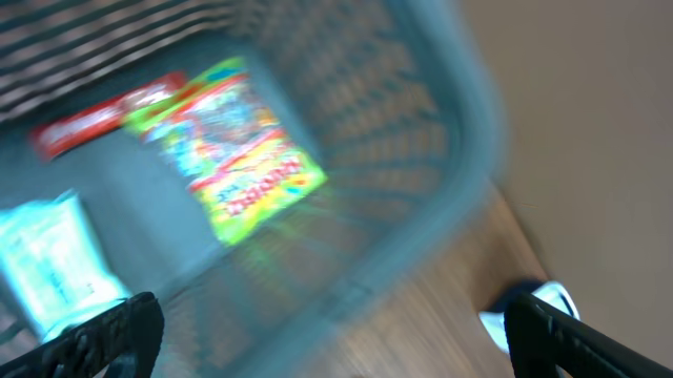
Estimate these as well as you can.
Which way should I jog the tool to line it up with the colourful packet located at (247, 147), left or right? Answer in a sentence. With respect to the fingers, the colourful packet located at (247, 147) is located on the left.
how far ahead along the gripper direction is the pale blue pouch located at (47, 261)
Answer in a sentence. Looking down the gripper's axis, the fingertips are behind the pale blue pouch located at (47, 261) by 18.6 centimeters.
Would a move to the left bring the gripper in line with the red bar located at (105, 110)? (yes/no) yes
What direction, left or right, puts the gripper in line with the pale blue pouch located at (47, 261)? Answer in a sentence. Relative to my fingers, the pale blue pouch located at (47, 261) is on my left.
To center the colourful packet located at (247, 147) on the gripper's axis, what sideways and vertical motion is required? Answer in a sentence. The in-plane displacement from the gripper axis to the colourful packet located at (247, 147) amounts to 10.2 centimeters to the left and 5.6 centimeters down.
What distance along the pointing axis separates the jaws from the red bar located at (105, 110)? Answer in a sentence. In the gripper's forward direction, the gap from the tips to the red bar located at (105, 110) measures 28.3 centimeters.
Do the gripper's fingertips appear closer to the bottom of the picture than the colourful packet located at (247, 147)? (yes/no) Yes.
